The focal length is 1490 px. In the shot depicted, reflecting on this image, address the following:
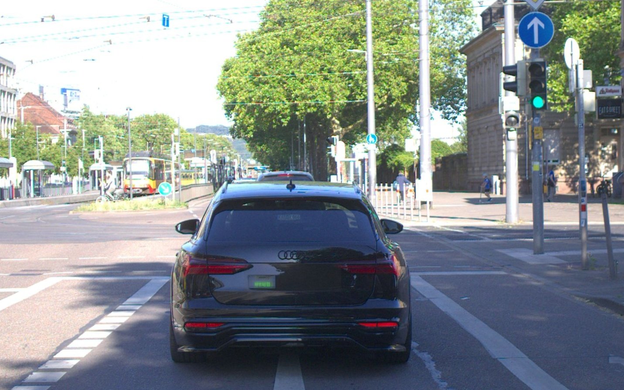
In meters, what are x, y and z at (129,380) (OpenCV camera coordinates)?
(-1.33, 1.34, 10.87)

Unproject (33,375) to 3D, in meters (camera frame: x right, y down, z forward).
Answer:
(-2.09, 1.35, 11.22)

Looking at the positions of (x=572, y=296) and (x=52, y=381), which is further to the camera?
(x=572, y=296)

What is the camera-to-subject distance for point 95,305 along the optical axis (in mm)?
17016

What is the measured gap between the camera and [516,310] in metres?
16.1

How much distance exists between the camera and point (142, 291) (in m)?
19.0

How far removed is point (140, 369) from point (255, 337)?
1400 millimetres

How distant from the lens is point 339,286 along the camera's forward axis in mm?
10439

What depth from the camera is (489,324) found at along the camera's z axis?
48.1ft

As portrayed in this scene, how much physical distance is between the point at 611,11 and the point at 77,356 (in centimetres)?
7017

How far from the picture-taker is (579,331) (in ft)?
46.1

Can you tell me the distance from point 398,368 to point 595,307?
19.8 ft

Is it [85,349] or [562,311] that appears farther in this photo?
[562,311]

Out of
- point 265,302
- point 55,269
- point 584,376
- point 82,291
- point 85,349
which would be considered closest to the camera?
point 265,302

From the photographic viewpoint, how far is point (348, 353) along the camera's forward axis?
10511 millimetres

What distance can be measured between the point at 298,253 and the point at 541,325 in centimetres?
468

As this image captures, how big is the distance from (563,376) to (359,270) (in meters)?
1.89

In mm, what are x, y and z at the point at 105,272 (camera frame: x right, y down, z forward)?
(-3114, 1165, 22502)

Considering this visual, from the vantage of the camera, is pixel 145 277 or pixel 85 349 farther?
pixel 145 277

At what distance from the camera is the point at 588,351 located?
12546 mm

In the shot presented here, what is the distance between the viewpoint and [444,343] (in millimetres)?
13137

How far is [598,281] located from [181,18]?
69.0 feet

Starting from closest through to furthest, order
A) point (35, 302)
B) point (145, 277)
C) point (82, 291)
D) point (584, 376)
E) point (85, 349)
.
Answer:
point (584, 376) → point (85, 349) → point (35, 302) → point (82, 291) → point (145, 277)
